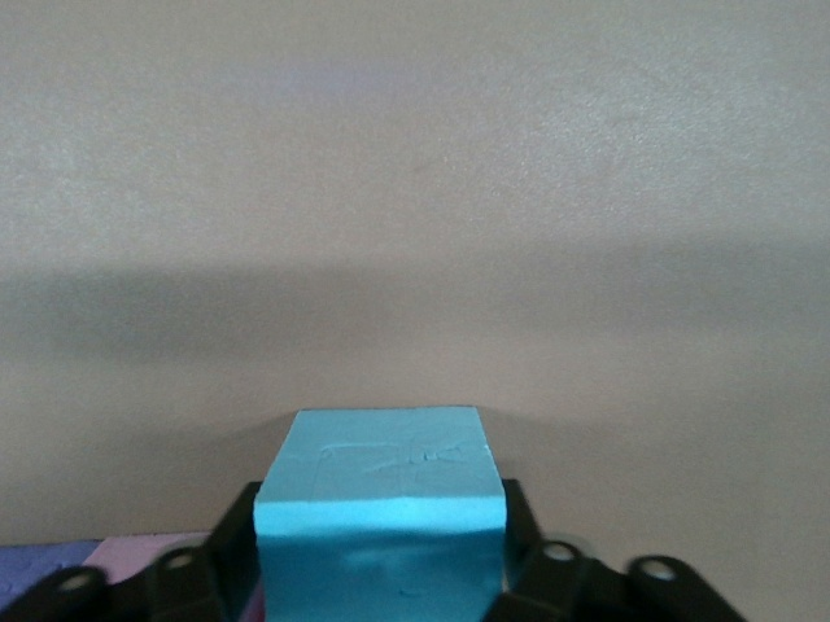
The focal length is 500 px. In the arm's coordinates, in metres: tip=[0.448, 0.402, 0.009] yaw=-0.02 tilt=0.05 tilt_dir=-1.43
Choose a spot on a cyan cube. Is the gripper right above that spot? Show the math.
Cyan cube: pixel (378, 517)
Going straight down, the gripper lands at: (384, 495)
Offset right in the image ≈ 0.001 m
Offset up in the image ≈ 0.019 m (measured parallel to the ground, though from here the point appears below the landing spot)
Image right, in the arm's axes = (cos(yaw), sin(yaw)) = (cos(-0.02), sin(-0.02)) = (1.000, -0.020)
Image up, in the arm's axes = (-sin(yaw), cos(yaw)) = (0.020, 1.000)
Move = offset right × image right + offset up × image up = 0.001 × (1.000, -0.020) + 0.019 × (0.020, 1.000) = (0.001, 0.019) m
Target = tip + move = (0.448, 0.402) + (0.001, 0.019) = (0.449, 0.421) m
Distance to move = √(0.001² + 0.019²) = 0.019 m
Lined up (within 0.02 m)? 0.019 < 0.02, so yes
